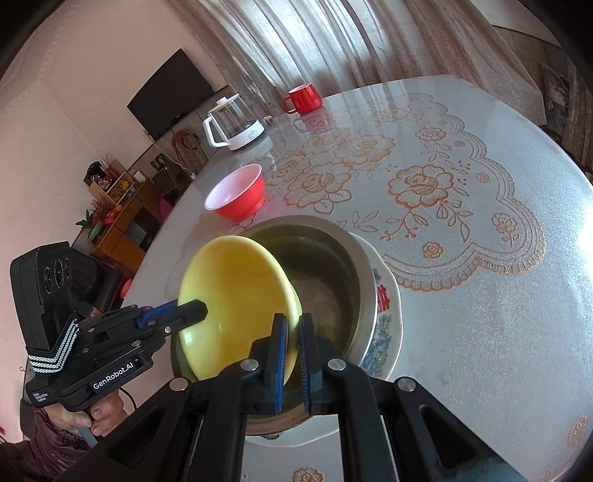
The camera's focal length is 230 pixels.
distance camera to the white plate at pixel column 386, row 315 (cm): 14.1
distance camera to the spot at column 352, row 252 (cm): 15.3
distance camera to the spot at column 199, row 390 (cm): 6.7
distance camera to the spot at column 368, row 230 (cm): 23.9
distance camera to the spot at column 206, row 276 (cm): 17.5
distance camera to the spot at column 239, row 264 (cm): 17.0
